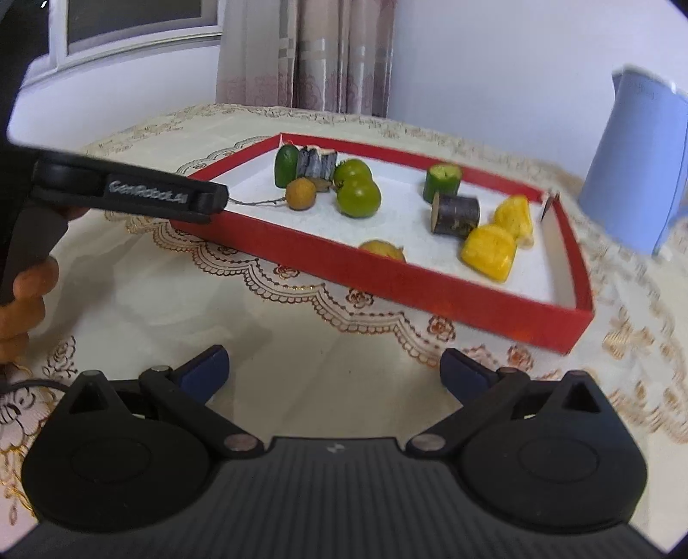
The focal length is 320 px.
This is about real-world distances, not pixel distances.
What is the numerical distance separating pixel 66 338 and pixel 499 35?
1313mm

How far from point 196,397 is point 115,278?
15.5cm

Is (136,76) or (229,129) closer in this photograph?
(229,129)

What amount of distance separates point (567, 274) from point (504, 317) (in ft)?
0.291

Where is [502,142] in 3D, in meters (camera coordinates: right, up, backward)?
(0.611, 0.477, -0.984)

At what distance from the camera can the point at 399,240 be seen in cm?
24.5

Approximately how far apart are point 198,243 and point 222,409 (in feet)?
0.476

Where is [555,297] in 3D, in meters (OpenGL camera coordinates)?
(0.163, -0.018, -0.194)

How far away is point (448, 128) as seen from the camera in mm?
1111

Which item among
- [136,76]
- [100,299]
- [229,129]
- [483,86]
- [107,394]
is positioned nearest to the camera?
[107,394]

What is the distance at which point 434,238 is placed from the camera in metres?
0.248

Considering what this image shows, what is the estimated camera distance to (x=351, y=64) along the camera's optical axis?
0.981 metres

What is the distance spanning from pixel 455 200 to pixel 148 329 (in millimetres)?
233

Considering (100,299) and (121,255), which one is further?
(121,255)

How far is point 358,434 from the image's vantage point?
128 millimetres

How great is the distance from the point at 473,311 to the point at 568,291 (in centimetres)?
8.9

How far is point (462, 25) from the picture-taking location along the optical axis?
2.782ft

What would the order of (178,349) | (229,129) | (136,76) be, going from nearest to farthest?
(178,349), (229,129), (136,76)

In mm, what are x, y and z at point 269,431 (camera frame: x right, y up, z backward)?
(-28, -70, -127)

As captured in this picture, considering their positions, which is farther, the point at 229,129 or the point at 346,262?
the point at 229,129

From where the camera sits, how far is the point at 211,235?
228 mm

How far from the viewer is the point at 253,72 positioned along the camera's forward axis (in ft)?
2.654

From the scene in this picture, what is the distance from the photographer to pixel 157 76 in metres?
0.781
